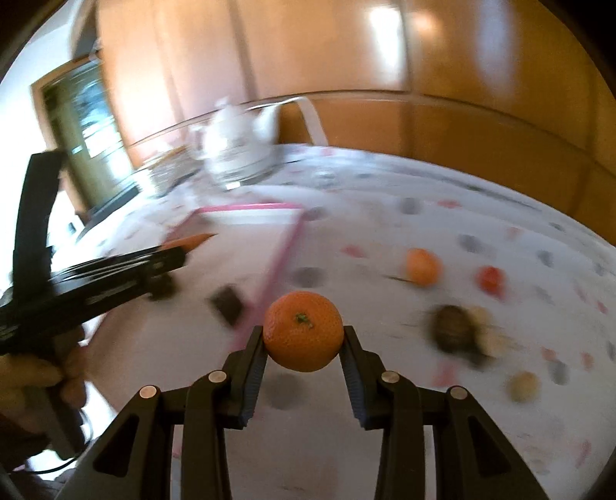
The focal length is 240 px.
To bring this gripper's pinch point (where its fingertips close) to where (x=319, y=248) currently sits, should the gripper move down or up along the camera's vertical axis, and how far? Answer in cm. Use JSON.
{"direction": "up", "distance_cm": 5.9}

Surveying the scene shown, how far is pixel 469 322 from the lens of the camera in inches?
6.33

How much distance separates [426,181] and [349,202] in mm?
166

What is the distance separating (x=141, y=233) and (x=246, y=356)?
1.540 feet

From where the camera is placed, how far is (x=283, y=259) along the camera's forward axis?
0.807ft

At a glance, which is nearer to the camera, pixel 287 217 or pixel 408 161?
pixel 287 217

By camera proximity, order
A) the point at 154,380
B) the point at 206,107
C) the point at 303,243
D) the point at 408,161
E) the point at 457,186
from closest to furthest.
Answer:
the point at 154,380
the point at 303,243
the point at 457,186
the point at 408,161
the point at 206,107

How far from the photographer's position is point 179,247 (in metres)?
0.187

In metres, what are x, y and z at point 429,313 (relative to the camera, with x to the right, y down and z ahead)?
(0.119, 0.043, 0.197)

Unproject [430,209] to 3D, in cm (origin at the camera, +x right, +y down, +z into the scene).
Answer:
(17.6, -8.1, 28.6)

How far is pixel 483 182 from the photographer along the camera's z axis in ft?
1.062

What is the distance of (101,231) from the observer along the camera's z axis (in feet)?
1.634

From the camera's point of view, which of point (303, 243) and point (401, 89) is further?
point (401, 89)

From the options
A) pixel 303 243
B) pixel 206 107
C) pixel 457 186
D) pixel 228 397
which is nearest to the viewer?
pixel 228 397

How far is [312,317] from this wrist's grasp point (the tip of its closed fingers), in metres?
0.025

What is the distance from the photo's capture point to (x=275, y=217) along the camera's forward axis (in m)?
0.317

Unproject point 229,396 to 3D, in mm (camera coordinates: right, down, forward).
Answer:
(-25, 44, 70)

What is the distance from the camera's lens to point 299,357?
100 mm

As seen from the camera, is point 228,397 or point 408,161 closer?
point 228,397

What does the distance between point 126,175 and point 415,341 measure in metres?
4.405

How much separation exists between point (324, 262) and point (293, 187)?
17.3 centimetres

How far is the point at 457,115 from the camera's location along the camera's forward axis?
288mm

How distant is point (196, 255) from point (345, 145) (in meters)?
0.380

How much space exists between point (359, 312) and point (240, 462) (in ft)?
0.538

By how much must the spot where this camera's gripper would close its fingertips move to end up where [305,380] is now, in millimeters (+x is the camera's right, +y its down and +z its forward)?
(1, 51, 39)

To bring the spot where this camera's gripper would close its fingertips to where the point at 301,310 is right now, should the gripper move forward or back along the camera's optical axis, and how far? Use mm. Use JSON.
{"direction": "back", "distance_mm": 19}

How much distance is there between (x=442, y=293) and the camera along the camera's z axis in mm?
211
